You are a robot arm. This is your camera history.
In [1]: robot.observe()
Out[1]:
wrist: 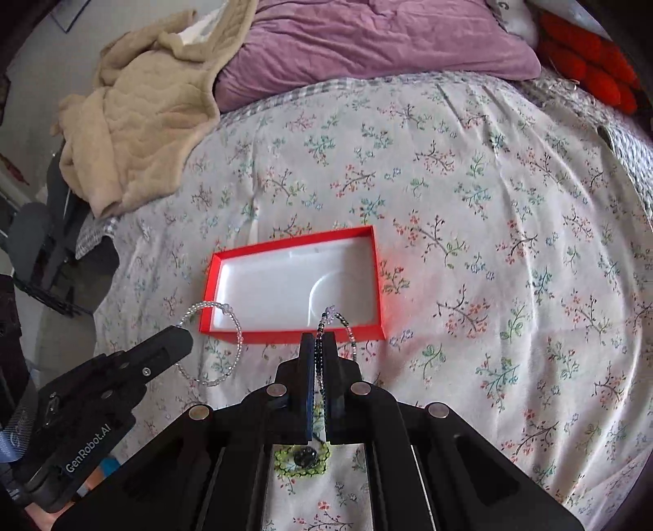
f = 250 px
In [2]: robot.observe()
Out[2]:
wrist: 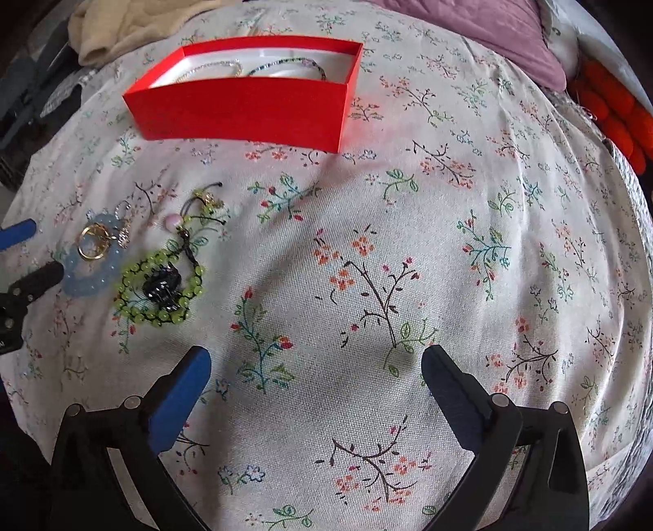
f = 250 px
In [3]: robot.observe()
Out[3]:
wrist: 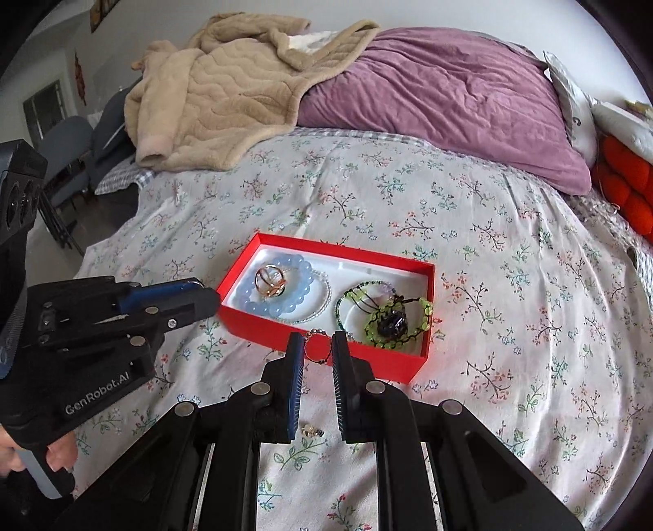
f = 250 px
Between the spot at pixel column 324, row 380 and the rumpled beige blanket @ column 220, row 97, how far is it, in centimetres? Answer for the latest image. roughly 78.7 centimeters
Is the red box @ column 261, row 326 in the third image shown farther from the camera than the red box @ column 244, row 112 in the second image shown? yes
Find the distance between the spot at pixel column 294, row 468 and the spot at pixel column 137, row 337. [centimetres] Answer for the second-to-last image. roughly 10.7 centimeters
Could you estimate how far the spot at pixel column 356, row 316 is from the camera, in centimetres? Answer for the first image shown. roughly 21.6 centimeters
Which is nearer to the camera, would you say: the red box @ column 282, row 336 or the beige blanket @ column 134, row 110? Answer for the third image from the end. the red box
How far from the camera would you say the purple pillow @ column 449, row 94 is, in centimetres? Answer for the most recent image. roughly 41.7 centimeters
